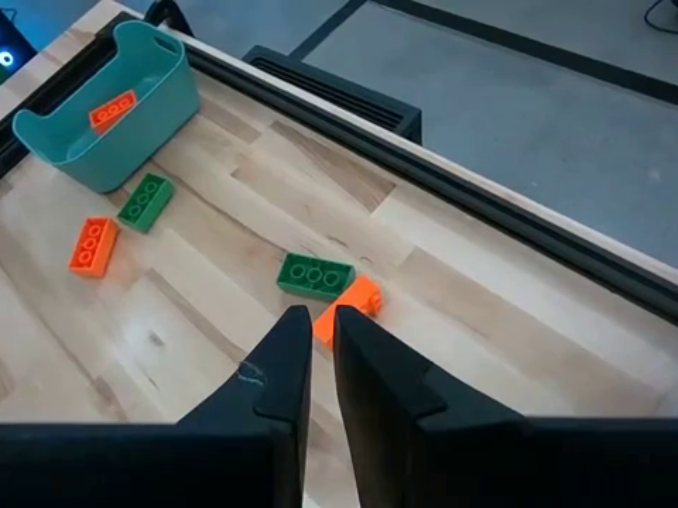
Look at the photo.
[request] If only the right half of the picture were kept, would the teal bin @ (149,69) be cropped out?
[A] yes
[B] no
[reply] [A]
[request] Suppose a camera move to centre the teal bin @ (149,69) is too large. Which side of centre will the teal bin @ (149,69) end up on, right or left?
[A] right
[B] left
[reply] [A]
